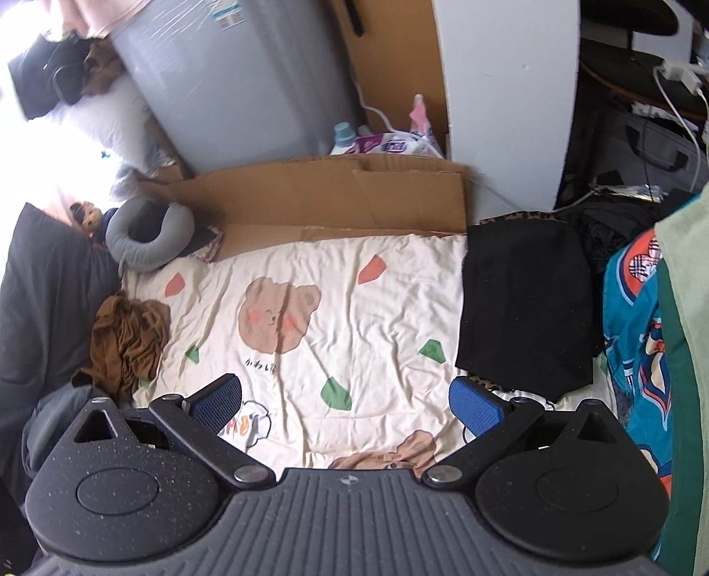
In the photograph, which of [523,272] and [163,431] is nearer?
[163,431]

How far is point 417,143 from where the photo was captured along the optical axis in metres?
0.633

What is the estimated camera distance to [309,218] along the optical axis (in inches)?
34.22

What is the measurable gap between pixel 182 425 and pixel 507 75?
592 mm

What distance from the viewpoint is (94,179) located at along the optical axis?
0.752m

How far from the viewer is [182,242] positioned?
864 millimetres

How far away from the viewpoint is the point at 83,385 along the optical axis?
0.594 metres

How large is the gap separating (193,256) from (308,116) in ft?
1.672

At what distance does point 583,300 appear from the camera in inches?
19.40

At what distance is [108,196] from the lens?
80.7cm

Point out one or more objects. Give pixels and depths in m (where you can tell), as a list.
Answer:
- black garment (525, 306): 0.510 m
- dark grey pillow (49, 284)
- brown garment (129, 341): 0.730 m
- blue patterned fabric (634, 319): 0.391 m
- grey neck pillow (146, 239): 0.831 m

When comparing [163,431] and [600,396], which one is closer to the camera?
[163,431]

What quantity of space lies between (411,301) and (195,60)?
72.9cm

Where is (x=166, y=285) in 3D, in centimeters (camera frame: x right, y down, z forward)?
(-52.2, -4.6, 82.6)

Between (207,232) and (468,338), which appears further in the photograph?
(207,232)

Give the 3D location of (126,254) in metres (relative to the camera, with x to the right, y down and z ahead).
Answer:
(-0.641, -0.135, 0.775)

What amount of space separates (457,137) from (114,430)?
636 millimetres

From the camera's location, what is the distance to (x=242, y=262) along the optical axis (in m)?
0.854
